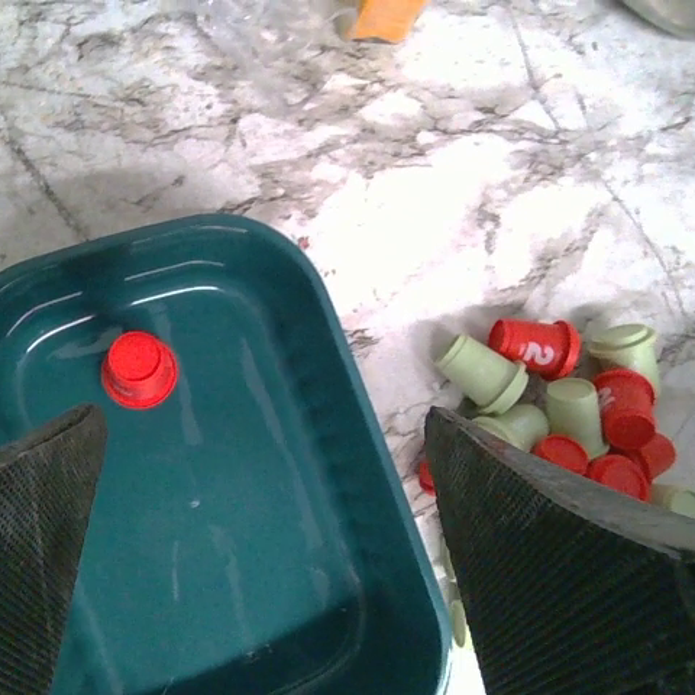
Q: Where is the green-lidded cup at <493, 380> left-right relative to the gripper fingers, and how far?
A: Approximately 12.8 centimetres to the right.
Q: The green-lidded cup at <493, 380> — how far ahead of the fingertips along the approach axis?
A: Looks like 10.1 centimetres.
